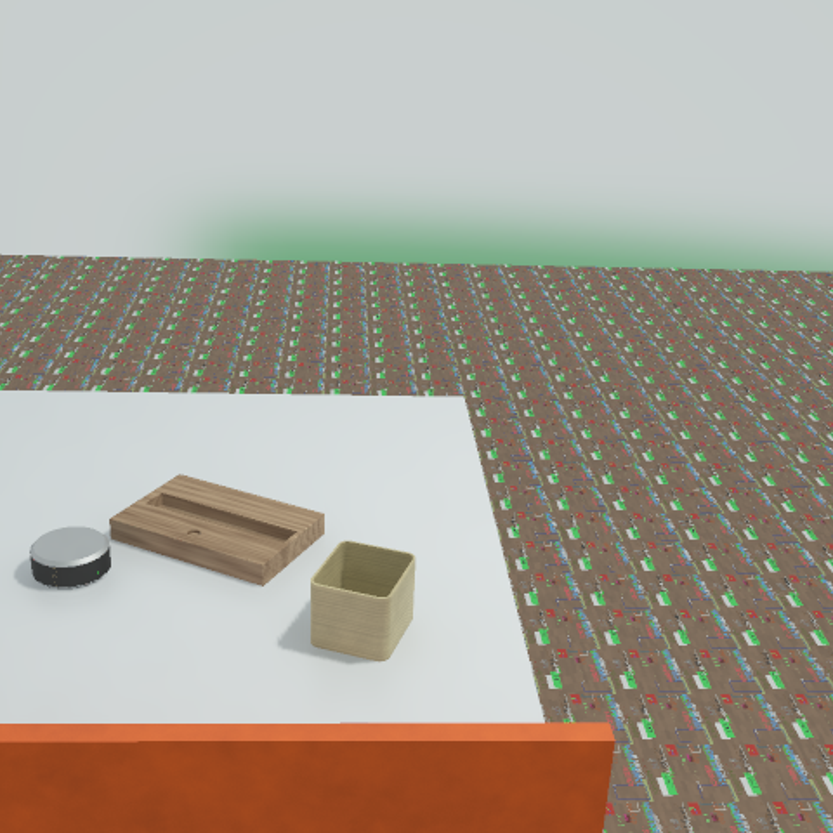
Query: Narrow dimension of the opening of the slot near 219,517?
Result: about 0.032 m
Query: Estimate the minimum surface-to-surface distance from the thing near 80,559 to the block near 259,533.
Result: about 0.034 m
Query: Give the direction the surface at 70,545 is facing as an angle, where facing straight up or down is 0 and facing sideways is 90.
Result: about 0 degrees
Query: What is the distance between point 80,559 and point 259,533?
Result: about 0.212 m
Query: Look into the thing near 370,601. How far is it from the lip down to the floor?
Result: about 0.071 m
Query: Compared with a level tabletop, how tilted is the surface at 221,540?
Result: about 0 degrees
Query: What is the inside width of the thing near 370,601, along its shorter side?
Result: about 0.080 m
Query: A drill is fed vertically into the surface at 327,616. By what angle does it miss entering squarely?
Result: about 90 degrees
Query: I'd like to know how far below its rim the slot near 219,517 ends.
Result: about 0.016 m
